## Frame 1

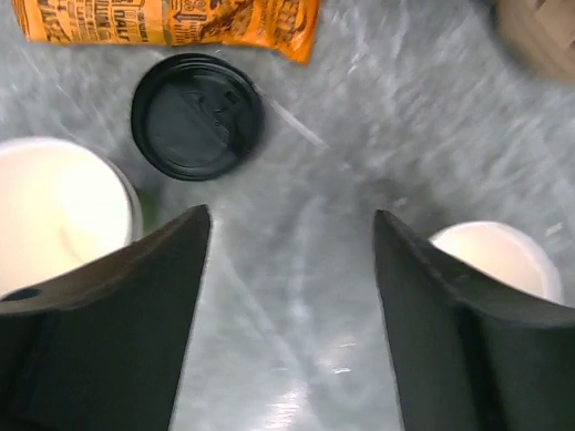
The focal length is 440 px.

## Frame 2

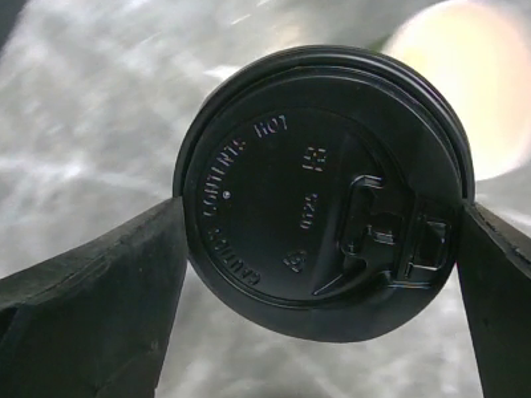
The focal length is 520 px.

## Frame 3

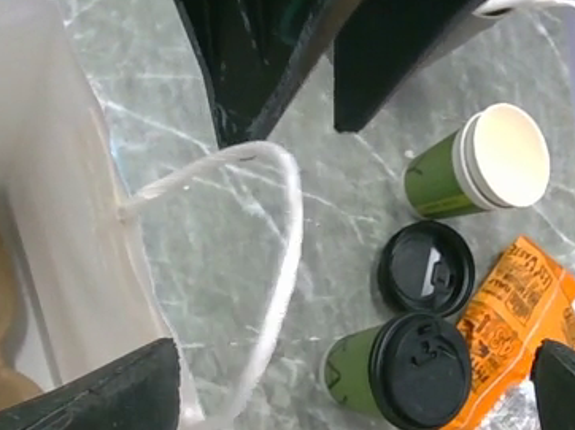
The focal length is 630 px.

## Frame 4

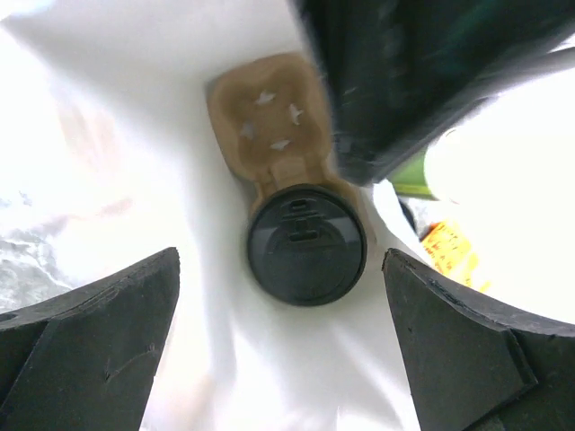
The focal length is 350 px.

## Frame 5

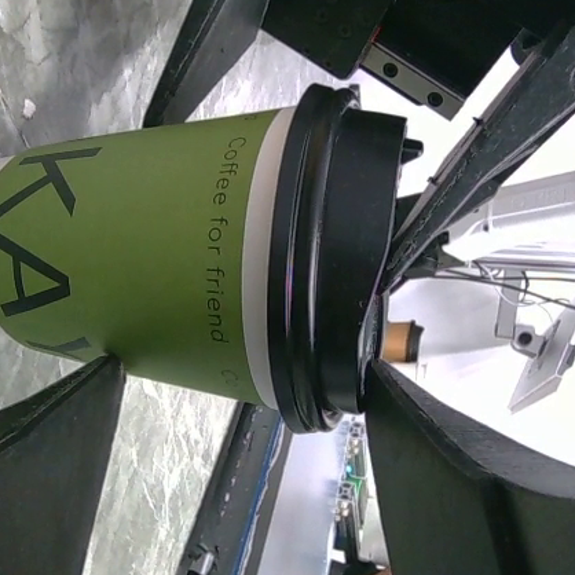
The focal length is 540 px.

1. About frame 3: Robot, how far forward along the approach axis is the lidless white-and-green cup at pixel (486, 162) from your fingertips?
12.6 in
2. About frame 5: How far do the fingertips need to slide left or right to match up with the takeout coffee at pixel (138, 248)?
0.9 in left
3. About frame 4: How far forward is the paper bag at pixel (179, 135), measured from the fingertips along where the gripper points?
7.8 in
